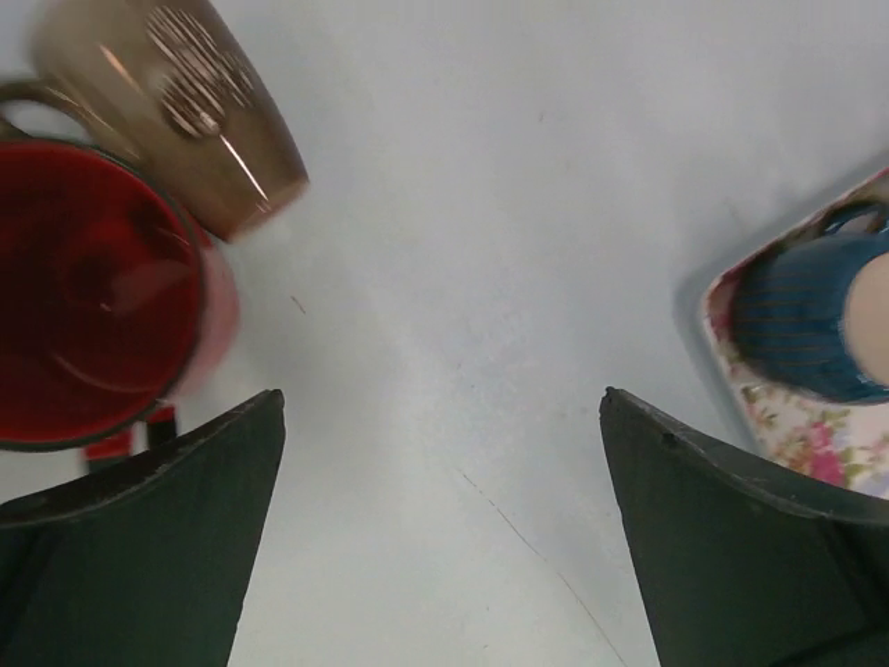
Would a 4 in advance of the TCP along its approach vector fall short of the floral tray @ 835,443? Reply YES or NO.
NO.

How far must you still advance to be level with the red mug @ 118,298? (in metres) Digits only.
0.076

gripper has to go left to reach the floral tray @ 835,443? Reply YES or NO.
NO.

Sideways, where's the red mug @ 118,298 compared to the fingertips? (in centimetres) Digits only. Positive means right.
-13.7

